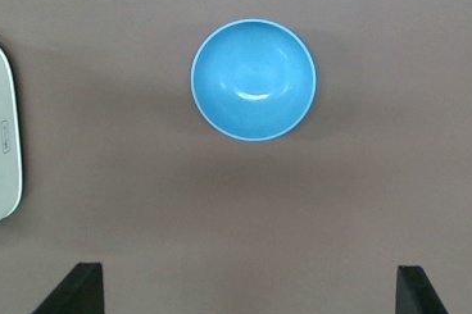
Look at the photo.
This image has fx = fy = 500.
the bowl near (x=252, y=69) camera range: 57.8 centimetres.
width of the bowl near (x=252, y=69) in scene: 13.6 centimetres.
